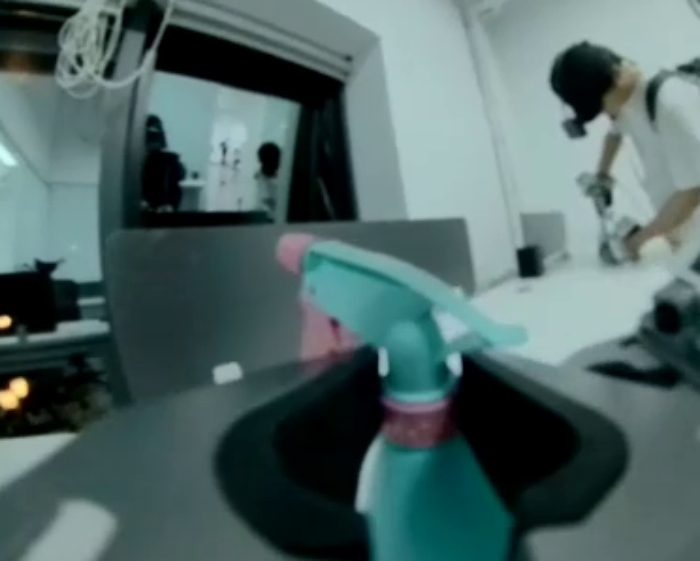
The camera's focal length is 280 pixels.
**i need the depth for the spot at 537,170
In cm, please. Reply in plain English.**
163.8 cm.

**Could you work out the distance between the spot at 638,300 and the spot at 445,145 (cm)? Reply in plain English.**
Straight line: 96.3 cm.

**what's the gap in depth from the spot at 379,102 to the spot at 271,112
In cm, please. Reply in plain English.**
Around 28.7 cm, I think.

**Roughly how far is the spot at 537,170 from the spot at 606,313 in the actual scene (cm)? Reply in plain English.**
Straight line: 172.4 cm.

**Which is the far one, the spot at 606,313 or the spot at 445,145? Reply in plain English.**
the spot at 445,145

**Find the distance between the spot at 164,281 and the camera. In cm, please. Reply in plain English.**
That's 36.5 cm.

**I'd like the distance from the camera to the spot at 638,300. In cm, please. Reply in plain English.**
Roughly 40.2 cm from the viewpoint.

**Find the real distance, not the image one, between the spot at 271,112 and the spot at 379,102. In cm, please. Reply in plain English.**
Around 56.9 cm.

